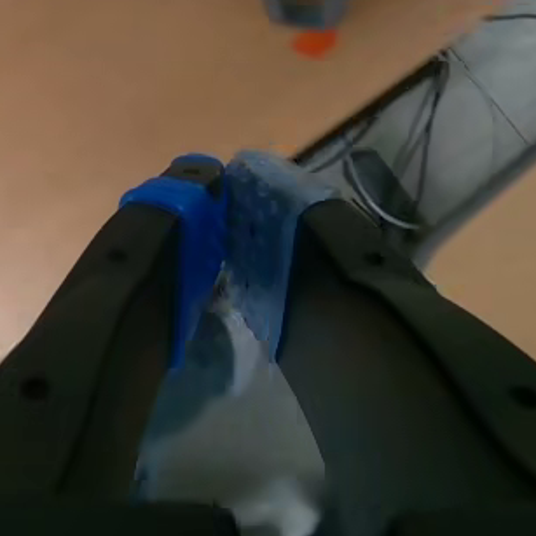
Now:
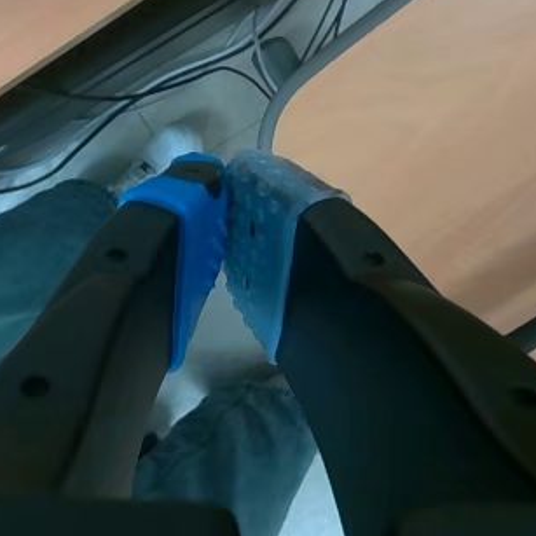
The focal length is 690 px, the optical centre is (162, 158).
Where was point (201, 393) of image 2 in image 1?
[314, 518]
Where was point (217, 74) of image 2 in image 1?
hidden
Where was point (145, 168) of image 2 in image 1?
hidden
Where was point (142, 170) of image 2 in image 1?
hidden
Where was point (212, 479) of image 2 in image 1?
out of view
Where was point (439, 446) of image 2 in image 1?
on the gripper
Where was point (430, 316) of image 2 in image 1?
on the gripper
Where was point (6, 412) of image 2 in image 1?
on the gripper
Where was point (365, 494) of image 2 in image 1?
on the gripper
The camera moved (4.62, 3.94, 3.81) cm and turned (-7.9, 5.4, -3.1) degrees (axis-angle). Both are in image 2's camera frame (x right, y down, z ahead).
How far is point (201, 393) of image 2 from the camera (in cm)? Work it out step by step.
Same point in image 1: (314, 518)
Lens distortion: too large to triangulate
Estimated depth ≈ 121.2 cm
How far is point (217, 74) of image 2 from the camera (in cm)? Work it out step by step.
Same point in image 1: hidden, so can't triangulate
Estimated depth ≈ 112.3 cm
